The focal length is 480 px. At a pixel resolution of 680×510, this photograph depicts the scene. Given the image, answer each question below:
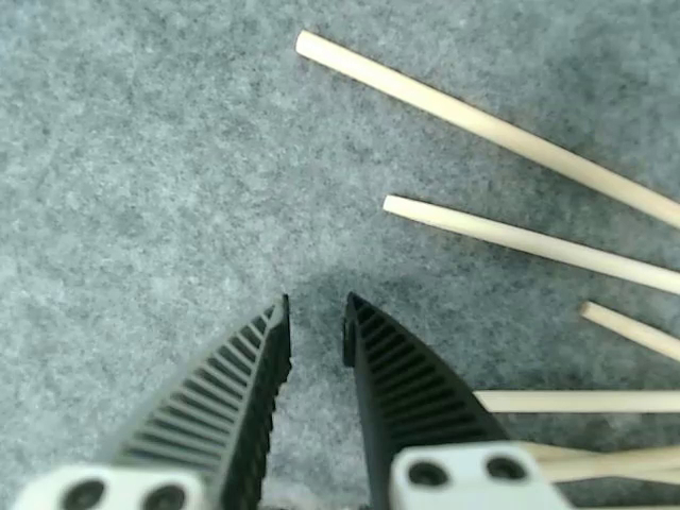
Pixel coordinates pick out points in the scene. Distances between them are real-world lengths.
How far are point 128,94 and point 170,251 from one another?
0.129 ft

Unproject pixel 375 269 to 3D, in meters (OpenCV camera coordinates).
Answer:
(0.012, 0.005, 0.123)

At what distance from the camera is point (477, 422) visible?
0.278 feet

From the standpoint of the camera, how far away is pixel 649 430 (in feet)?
0.420

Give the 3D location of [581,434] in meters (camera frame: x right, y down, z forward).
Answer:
(0.067, 0.049, 0.128)

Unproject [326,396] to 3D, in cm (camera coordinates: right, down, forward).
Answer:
(-0.1, 3.9, 12.7)

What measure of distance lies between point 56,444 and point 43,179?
70 mm

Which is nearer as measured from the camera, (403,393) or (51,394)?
(403,393)

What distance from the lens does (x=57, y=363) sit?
12.6cm

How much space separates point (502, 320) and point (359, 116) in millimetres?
63

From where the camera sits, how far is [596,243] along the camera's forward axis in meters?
0.122

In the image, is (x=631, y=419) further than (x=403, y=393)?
Yes

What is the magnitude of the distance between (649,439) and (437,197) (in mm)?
87

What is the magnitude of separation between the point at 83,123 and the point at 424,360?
0.097m

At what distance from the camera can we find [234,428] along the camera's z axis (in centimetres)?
8.2

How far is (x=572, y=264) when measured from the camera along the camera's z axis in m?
0.123

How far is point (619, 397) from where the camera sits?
123 mm

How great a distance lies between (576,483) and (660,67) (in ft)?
0.355

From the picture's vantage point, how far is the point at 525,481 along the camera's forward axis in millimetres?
72

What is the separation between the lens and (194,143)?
119mm
